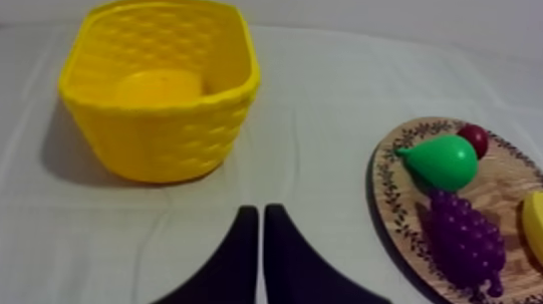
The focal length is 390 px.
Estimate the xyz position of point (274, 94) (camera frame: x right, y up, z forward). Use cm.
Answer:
(0.4, 8.3, 55.8)

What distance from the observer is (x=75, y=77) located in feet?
1.16

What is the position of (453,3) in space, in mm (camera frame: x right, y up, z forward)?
(394, 317, 726)

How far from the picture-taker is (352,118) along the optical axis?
0.54 m

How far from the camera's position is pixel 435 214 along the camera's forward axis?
0.38 metres

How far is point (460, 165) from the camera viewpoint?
41.5 cm

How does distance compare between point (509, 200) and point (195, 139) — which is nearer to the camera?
point (195, 139)

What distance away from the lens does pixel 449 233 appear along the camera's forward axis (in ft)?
1.17

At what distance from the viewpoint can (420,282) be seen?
35.1cm

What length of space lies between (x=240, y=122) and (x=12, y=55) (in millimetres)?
487

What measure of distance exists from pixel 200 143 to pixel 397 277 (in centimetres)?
23.3

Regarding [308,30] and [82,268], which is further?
[308,30]

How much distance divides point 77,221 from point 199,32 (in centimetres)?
29.0

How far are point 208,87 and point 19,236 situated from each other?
30.7 centimetres

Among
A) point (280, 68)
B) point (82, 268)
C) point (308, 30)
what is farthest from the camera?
point (308, 30)

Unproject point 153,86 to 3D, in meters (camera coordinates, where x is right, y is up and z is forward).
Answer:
(-0.159, 0.088, 0.501)

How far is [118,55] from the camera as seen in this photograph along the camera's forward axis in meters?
0.47

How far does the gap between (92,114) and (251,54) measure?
0.550 ft

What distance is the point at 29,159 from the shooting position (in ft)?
1.31

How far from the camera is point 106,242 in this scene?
34.0 centimetres

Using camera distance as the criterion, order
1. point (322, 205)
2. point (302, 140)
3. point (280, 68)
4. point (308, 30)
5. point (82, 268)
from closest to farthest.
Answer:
point (82, 268), point (322, 205), point (302, 140), point (280, 68), point (308, 30)

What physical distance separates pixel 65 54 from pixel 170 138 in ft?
1.22

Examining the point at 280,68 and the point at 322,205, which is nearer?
the point at 322,205
